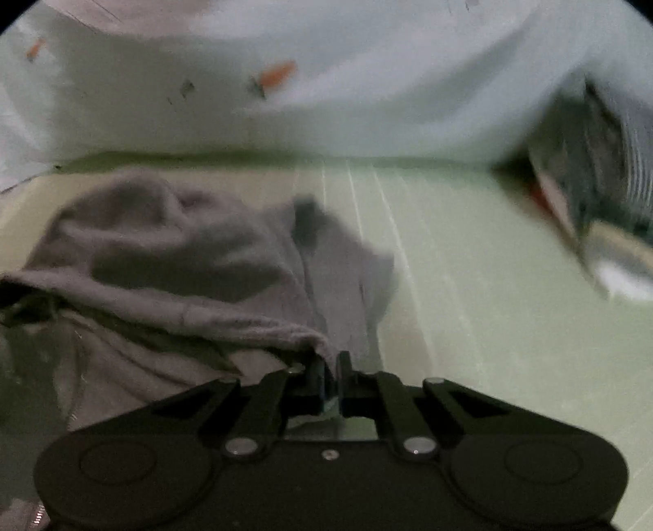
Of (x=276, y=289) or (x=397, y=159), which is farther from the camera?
(x=397, y=159)

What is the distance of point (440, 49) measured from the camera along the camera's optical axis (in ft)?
0.963

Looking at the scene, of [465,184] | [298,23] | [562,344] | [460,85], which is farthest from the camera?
[465,184]

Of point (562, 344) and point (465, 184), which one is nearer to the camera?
point (562, 344)

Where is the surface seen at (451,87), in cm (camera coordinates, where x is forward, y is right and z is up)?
(34.0, 16.7, 27.9)

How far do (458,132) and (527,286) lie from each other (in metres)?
0.276

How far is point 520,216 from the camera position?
1.304ft

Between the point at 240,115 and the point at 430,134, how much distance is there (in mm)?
288

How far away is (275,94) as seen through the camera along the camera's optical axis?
13.52 inches

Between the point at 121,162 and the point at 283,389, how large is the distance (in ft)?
1.953

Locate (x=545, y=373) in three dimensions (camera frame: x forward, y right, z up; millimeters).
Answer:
(202, 179, -75)

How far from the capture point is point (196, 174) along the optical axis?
15.61 inches

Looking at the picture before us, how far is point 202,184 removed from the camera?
37.3 cm

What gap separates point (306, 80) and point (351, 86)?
0.060m

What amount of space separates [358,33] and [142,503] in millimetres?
434

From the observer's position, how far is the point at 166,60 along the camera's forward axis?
278 mm

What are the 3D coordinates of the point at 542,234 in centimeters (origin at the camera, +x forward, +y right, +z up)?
(36.8, 31.0, 7.4)

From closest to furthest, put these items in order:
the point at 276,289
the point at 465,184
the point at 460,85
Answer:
the point at 276,289, the point at 460,85, the point at 465,184

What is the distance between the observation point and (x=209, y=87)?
1.068 ft

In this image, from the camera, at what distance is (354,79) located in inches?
13.18

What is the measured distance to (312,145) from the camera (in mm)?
425

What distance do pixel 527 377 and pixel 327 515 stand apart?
0.746ft

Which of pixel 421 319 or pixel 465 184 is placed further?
pixel 465 184
